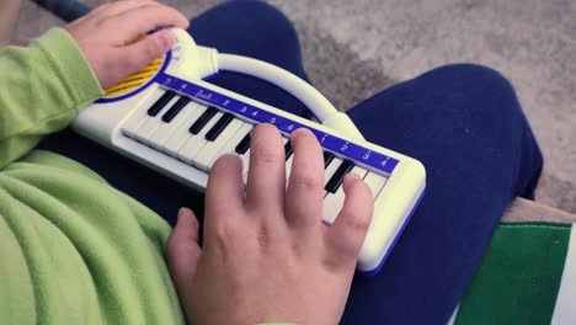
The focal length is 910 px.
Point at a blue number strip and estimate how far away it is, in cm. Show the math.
Position in the image: (280, 122)
Edge pixels: (156, 75), (395, 166)
Span in pixels = √((395 − 156)² + (166 − 75)²) = 256 px
True span ≈ 16.9 cm
Depth = focal length × true span ÷ span in pixels = 910 × 16.9 ÷ 256 = 60.1 cm
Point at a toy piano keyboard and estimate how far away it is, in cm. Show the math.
Position in the image: (223, 124)
Edge pixels: (107, 92), (417, 203)
Span in pixels = √((417 − 107)² + (203 − 92)²) = 329 px
True span ≈ 22.2 cm
Depth = focal length × true span ÷ span in pixels = 910 × 22.2 ÷ 329 = 61.4 cm
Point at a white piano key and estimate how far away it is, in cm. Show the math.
Position in the image: (182, 132)
Edge pixels: (168, 153), (201, 105)
Span in pixels = √((201 − 168)² + (153 − 105)²) = 58 px
True span ≈ 3.9 cm
Depth = focal length × true span ÷ span in pixels = 910 × 3.9 ÷ 58 = 61.2 cm
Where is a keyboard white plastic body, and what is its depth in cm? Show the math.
Position in the image: (257, 112)
Edge pixels: (105, 97), (417, 201)
Span in pixels = √((417 − 105)² + (201 − 97)²) = 329 px
True span ≈ 21.9 cm
Depth = focal length × true span ÷ span in pixels = 910 × 21.9 ÷ 329 = 60.6 cm
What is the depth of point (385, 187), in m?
0.56
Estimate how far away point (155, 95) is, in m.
0.65
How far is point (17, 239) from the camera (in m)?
0.52
